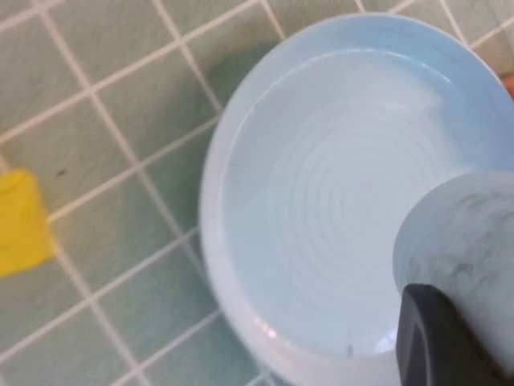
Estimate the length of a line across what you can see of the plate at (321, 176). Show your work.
Physical span ~ 18.8 cm
Edges: (253, 354), (431, 26)
Apparent span = sqrt((431 - 253)**2 + (354 - 26)**2) = 373 px
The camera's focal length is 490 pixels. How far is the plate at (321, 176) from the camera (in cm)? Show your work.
Depth = focal length * physical span / apparent span = 490 * 18.8 / 373 = 24.7 cm
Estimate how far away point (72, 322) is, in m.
0.217
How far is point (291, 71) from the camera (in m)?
0.244
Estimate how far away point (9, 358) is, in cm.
21.0
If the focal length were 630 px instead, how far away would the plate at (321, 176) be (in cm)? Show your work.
Depth = focal length * physical span / apparent span = 630 * 18.8 / 373 = 31.8 cm
